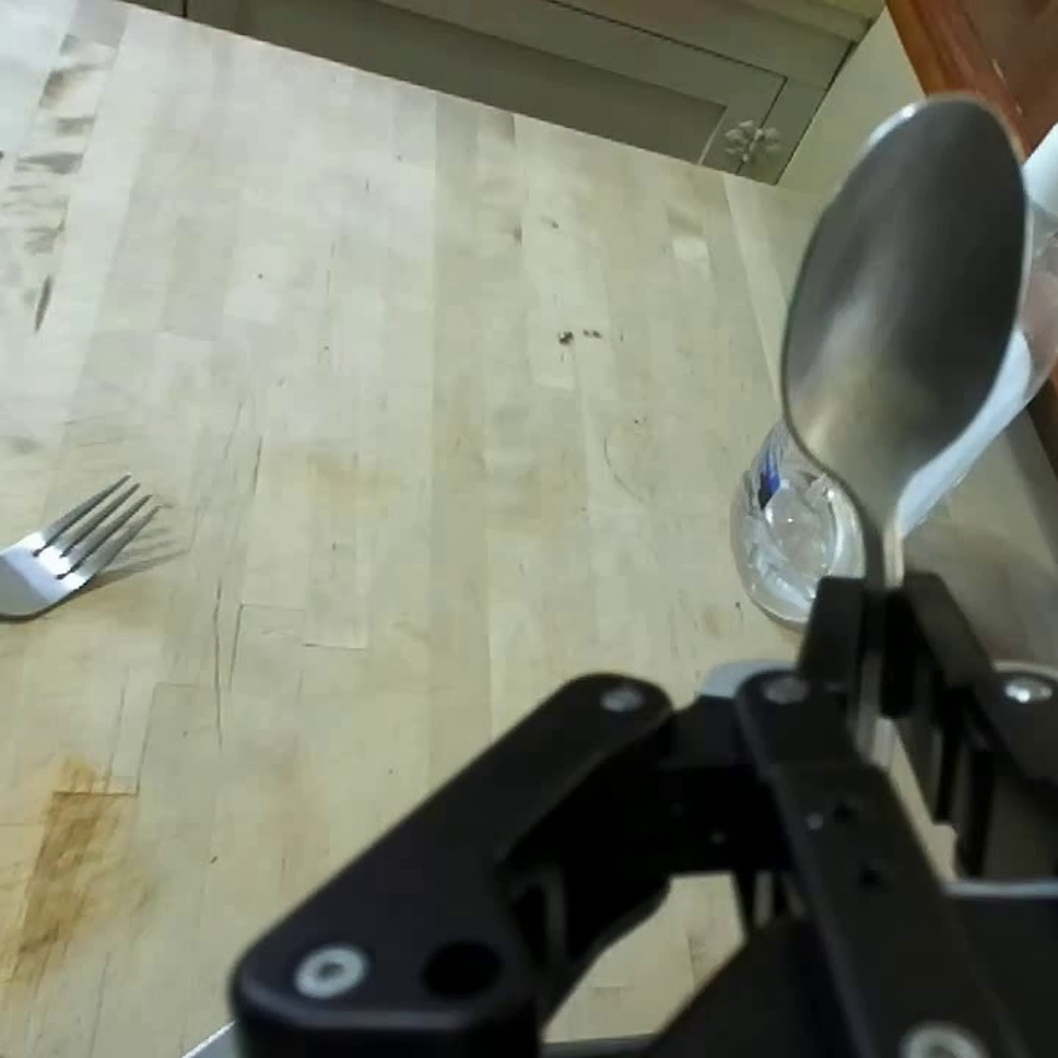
1. If the rule is 'grab the spoon at (902, 303) unless it is farther from the camera than the fork at (34, 575)', should the spoon at (902, 303) be grabbed?
Yes.
2. Within the frame, could more equal-width items be lined up side by side to the right of the bottle at (792, 512) than to its left?
No.
3. Nudge the spoon at (902, 303) a little leftward in the picture: are the fork at (34, 575) and the spoon at (902, 303) then closer together or further apart?
Closer together.
4. If a point cloud filter discards everything nearer than a cutoff distance, which of the spoon at (902, 303) or the bottle at (792, 512) could survive while the other is cut?
The bottle.
5. Which way, right or left, should the view swing so the shot moves off the fork at (34, 575) and onto the spoon at (902, 303)?
Right.
